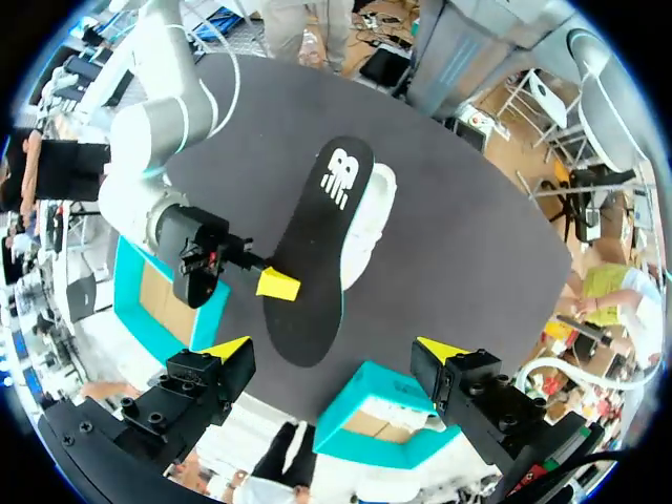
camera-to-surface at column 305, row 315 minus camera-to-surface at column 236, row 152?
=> Approximately -27 cm.
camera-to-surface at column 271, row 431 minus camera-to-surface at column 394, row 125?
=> Approximately 109 cm.
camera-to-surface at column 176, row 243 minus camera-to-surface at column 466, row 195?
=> Approximately -28 cm.
